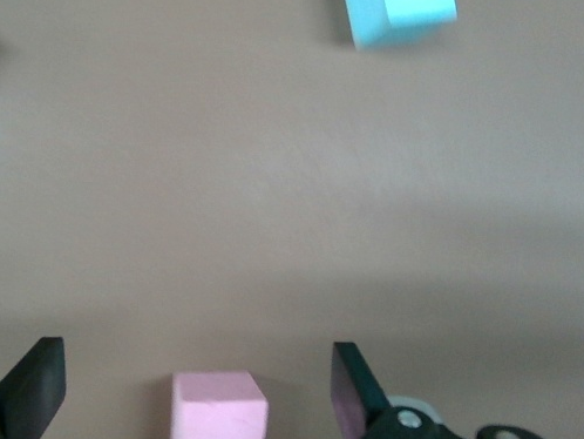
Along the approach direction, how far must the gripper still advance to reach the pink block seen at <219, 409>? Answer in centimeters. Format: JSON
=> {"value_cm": 13.0}
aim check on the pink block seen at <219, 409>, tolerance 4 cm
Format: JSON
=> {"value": false}
